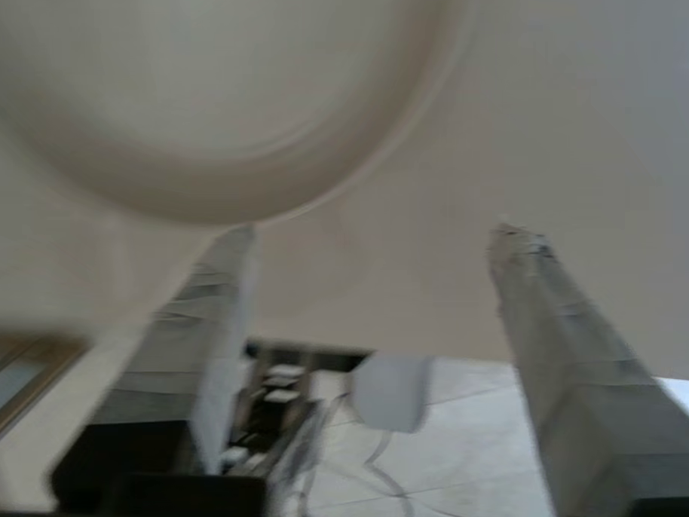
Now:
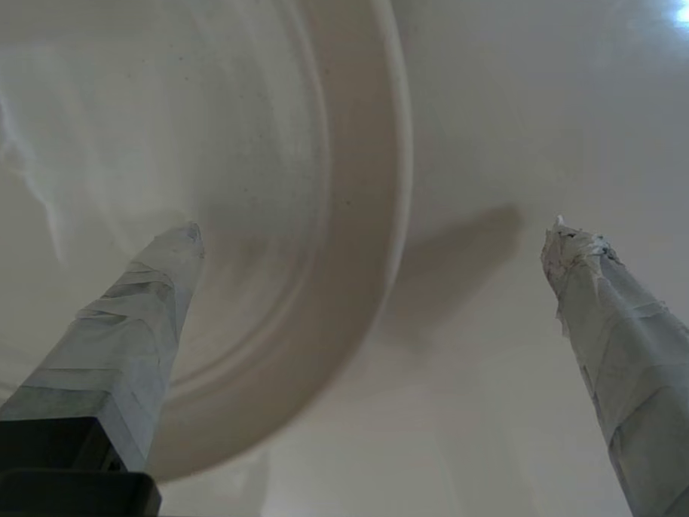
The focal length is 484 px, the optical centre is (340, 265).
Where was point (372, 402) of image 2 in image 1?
[405, 205]
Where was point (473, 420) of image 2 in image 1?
[484, 236]
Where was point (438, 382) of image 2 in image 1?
[461, 195]
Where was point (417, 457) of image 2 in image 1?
[433, 264]
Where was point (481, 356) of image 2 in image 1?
[499, 175]
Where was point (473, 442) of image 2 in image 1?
[480, 257]
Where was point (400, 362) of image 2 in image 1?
[434, 171]
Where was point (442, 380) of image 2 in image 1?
[464, 194]
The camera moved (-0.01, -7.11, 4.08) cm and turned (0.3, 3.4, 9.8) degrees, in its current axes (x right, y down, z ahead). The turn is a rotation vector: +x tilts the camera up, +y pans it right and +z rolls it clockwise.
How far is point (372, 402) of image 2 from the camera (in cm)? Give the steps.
In image 1: (405, 205)
Lens distortion: small
With the camera's turn undone = (405, 205) rotated by (-0.3, -3.4, -9.8) degrees = (365, 200)
Parallax in y = 200 - 402 = -202 px
Pixels from centre = 200 - 265 = -65 px
Depth = (focal length · move down - pixels from centre · move ahead) / parallax = (484 · (-7.11) - (-65) · 4.08) / (-202) = (-3441.24 - (-265.2)) / (-202) = -3176.04 / (-202) = 15.7 cm
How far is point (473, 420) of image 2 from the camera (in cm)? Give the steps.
In image 1: (484, 236)
Lens distortion: small
With the camera's turn undone = (484, 236) rotated by (-0.3, -3.4, -9.8) degrees = (447, 218)
Parallax in y = 218 - 420 = -202 px
Pixels from centre = 218 - 265 = -47 px
Depth = (focal length · move down - pixels from centre · move ahead) / parallax = (484 · (-7.11) - (-47) · 4.08) / (-202) = (-3441.24 - (-191.76)) / (-202) = -3249.48 / (-202) = 16.1 cm
